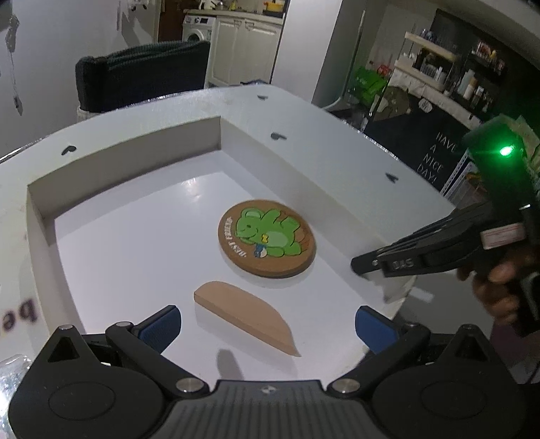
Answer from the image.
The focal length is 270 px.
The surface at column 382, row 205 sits 0.36 metres from the camera.
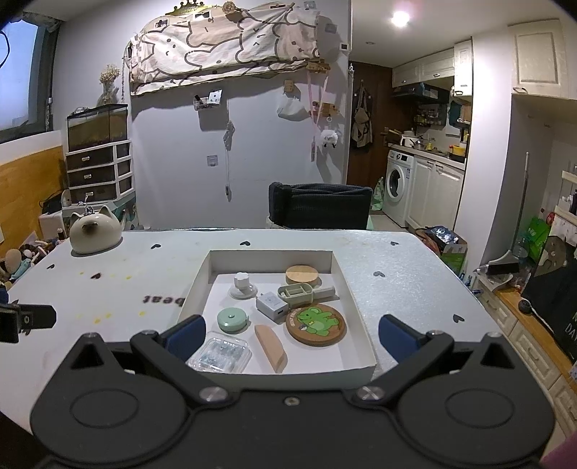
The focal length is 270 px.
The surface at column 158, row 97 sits 1.06 metres from the camera.
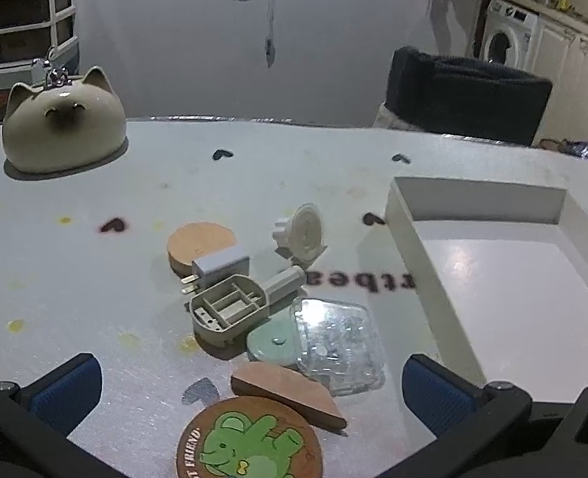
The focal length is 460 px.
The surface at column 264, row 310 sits 0.36 metres from the camera.
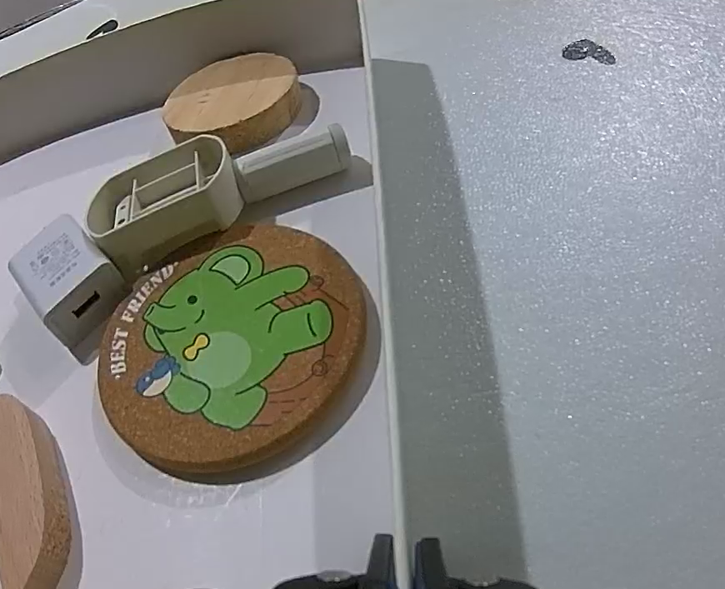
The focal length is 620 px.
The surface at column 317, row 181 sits 0.25 metres from the camera.
